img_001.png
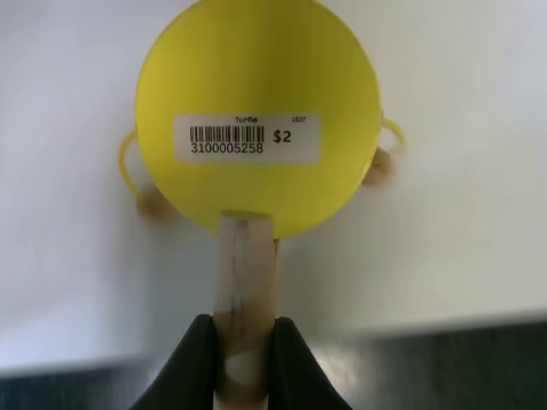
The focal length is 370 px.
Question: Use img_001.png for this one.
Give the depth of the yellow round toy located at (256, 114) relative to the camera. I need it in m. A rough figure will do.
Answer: Roughly 0.08 m.

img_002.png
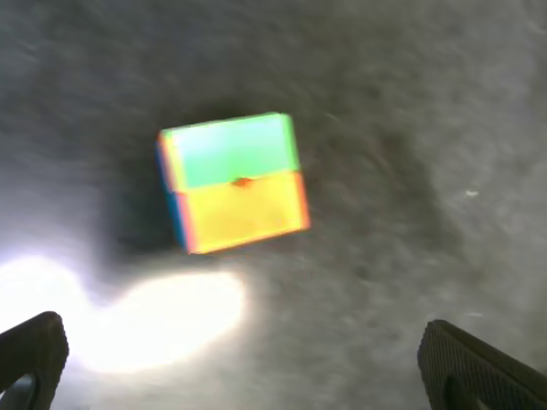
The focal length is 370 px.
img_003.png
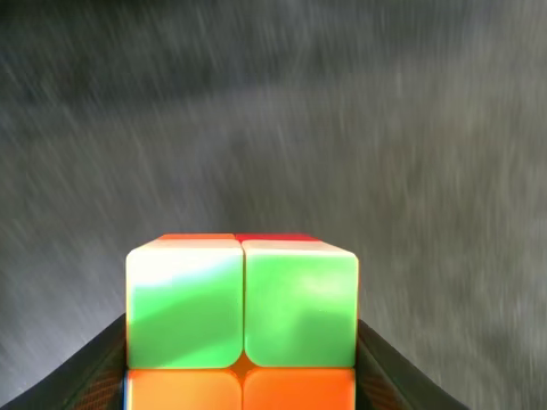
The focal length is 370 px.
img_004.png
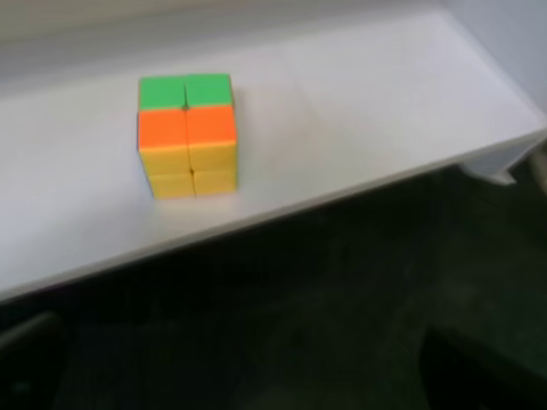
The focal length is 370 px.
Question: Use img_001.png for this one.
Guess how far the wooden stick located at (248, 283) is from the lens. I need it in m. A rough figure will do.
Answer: Roughly 0.09 m.

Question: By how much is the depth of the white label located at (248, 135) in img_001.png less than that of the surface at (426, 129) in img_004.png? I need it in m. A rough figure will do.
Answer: 0.19 m.

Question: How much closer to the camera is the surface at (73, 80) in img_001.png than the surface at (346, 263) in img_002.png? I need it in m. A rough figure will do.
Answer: 0.11 m.

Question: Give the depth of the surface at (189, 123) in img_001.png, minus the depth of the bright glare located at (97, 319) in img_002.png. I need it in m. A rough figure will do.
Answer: -0.10 m.

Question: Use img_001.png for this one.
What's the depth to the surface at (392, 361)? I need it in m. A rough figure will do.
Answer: Roughly 0.21 m.

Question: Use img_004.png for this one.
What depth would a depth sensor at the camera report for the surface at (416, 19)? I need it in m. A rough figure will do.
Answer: Roughly 0.33 m.

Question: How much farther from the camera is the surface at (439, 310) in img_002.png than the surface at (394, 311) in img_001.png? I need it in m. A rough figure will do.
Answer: 0.13 m.

